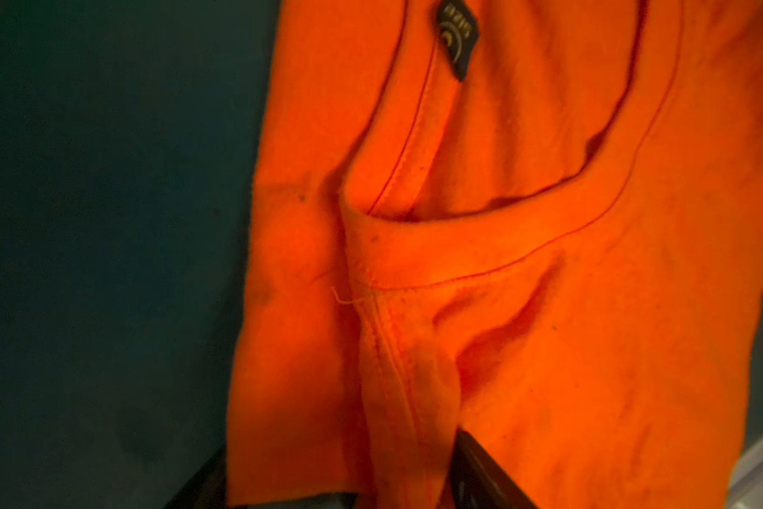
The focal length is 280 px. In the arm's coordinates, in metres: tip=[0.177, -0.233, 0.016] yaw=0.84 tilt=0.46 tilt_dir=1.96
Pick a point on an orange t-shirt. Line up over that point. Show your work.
Orange t-shirt: at (504, 276)
Going straight down, the gripper lands at: (352, 424)
Offset right in the picture ≈ 0.051 m
Offset up in the picture ≈ 0.047 m
Picture right, in the arm's axes = (cos(yaw), sin(yaw)) = (cos(0.84), sin(0.84)) = (0.667, 0.745)
Picture up, in the arm's axes = (-sin(yaw), cos(yaw)) = (-0.745, 0.667)
Move = offset right × picture right + offset up × picture up = 0.051 × (0.667, 0.745) + 0.047 × (-0.745, 0.667) = (-0.001, 0.069) m
Goal = tip + move = (0.177, -0.233) + (-0.001, 0.069) = (0.176, -0.164) m
Distance to move = √((-0.001)² + 0.069²) = 0.069 m
Lined up before moving (within 0.02 m)? 0.069 ≥ 0.02, so no
